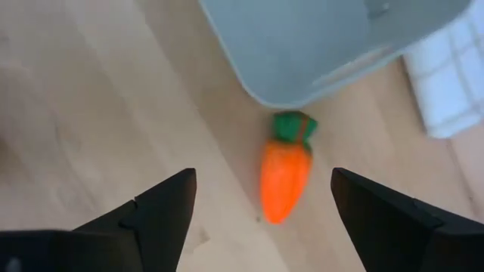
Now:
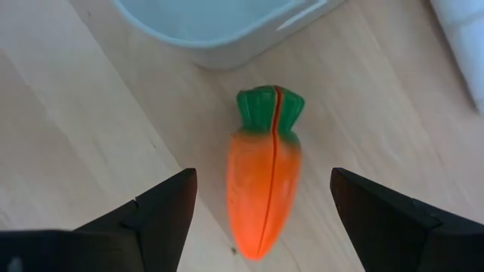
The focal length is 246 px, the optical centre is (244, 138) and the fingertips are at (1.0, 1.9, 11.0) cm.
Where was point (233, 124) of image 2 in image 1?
[265, 132]
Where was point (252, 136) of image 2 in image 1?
[283, 145]
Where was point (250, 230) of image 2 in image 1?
[276, 205]
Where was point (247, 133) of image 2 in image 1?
[279, 142]
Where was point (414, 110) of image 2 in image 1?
[386, 131]
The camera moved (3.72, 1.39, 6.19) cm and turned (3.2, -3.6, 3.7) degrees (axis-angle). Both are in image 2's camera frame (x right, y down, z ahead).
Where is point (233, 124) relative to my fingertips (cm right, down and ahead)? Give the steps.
In image 1: (265, 132)
Lens distortion: small
Without the rotation = (265, 132) rotated by (-3.2, 3.6, -3.7) degrees = (281, 144)
Shift in x = 281 - 233 = 48 px
Pixels from centre = 281 - 244 = 37 px
Depth = (focal length * move right - pixels from centre * move ahead) / shift = (246 * 3.72 - 37 * 6.19) / 48 = (915.12 - 229.03) / 48 = 686.09 / 48 = 14.3 cm
Right of the camera = (x - centre x) * depth / focal length = (233 - 244) * 14.3 / 246 = -0.6 cm
Down from the camera = (y - centre y) * depth / focal length = (124 - 138) * 14.3 / 246 = -0.8 cm
From the fingertips = (right, down, depth) - fingertips = (-0.6, -0.8, 14.3) - (1.0, 1.9, 11.0) = (-1.6, -2.7, 3.3) cm
Between the fingers? no
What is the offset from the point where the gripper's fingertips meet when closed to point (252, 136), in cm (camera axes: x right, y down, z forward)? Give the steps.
In image 1: (283, 145)
Lens distortion: small
Without the rotation = (283, 145) rotated by (-3.2, 3.6, -3.7) degrees = (300, 156)
Shift in x = 300 - 252 = 48 px
Pixels from centre = 300 - 244 = 56 px
Depth = (focal length * move right - pixels from centre * move ahead) / shift = (246 * 3.72 - 56 * 6.19) / 48 = (915.12 - 346.64) / 48 = 568.48 / 48 = 11.8 cm
Right of the camera = (x - centre x) * depth / focal length = (252 - 244) * 11.8 / 246 = 0.4 cm
Down from the camera = (y - centre y) * depth / focal length = (136 - 138) * 11.8 / 246 = -0.1 cm
From the fingertips = (right, down, depth) - fingertips = (0.4, -0.1, 11.8) - (1.0, 1.9, 11.0) = (-0.6, -2.0, 0.8) cm
Between the fingers? maybe
